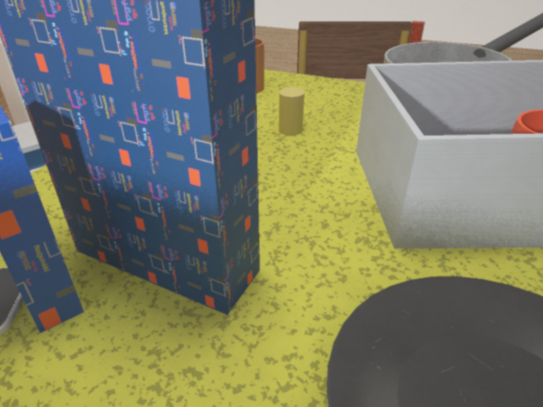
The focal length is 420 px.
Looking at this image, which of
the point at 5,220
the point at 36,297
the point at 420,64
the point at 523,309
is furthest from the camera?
the point at 420,64

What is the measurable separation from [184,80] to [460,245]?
0.318m

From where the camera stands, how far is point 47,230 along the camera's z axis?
29.9 centimetres

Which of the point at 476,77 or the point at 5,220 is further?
the point at 476,77

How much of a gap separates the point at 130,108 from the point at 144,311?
17.7 centimetres

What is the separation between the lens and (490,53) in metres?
0.645

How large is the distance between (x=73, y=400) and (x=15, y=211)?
13.9 centimetres

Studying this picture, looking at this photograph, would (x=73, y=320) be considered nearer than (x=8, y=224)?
No

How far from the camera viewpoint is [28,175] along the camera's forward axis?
0.895ft

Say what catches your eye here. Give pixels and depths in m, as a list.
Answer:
- box (11,209): 0.275 m
- cylinder (291,111): 0.606 m

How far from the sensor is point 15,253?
11.47 inches

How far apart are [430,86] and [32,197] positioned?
18.08 inches

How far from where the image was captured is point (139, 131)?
28.3 centimetres

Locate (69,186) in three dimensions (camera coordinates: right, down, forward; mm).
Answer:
(-178, -15, 360)

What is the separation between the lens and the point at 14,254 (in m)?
0.292

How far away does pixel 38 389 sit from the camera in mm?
297

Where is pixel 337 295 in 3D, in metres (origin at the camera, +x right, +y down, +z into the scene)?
(0.057, 0.081, 0.374)

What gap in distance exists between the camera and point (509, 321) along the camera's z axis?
13.44 inches
